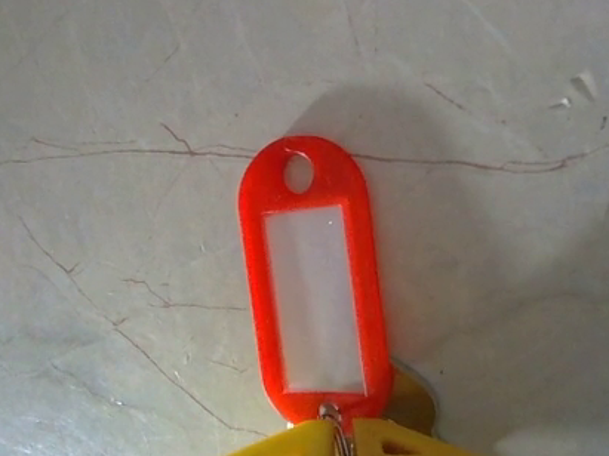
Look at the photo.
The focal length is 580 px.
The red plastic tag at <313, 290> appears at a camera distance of 95 mm.
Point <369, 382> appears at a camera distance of 92 mm.
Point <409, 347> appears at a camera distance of 91 mm.
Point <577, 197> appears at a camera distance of 77 mm.
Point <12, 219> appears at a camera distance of 124 mm.
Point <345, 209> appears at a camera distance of 89 mm.
